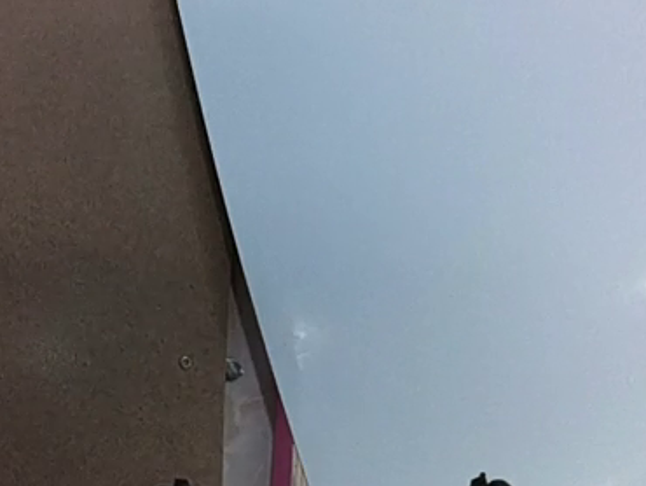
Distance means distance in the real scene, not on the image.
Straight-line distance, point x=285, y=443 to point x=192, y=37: 15.5 centimetres.
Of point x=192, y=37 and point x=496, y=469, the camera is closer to point x=496, y=469.
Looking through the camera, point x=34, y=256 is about 18.3 centimetres away.
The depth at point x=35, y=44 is 20.6 centimetres.
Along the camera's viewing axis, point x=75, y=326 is 18.2 centimetres out.
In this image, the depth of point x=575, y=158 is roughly 25.0 centimetres.
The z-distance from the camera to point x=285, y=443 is 19.1 centimetres.
